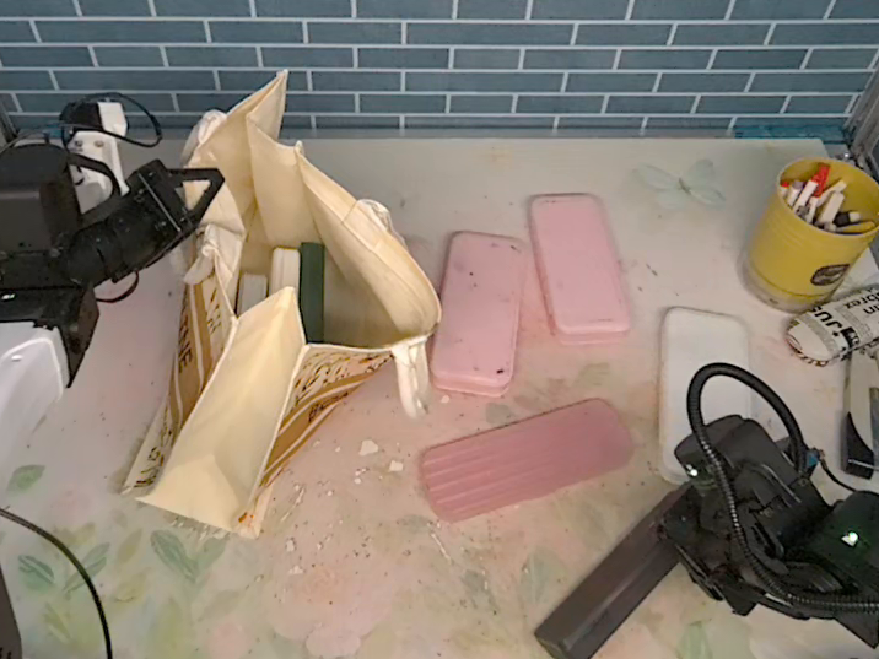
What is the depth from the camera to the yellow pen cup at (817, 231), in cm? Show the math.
True span: about 17.1 cm
Edge pixels: (787, 302), (847, 160)
Apparent span = sqrt((847 - 787)^2 + (302 - 160)^2) = 154 px
Focal length: about 900 px
Depth = focal length * true span / apparent span = 900 * 17.1 / 154 = 99.9 cm
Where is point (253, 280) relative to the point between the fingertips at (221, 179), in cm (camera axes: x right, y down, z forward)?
0.8, 10.3, 13.2
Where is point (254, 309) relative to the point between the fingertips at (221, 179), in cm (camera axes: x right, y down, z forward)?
5.1, 10.7, -12.9
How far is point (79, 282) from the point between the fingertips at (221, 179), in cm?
19.8
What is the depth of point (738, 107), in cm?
124.8
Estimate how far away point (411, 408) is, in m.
0.765
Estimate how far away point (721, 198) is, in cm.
117.7
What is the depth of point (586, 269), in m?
1.073
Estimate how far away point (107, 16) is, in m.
1.121
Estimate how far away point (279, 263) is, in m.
0.988
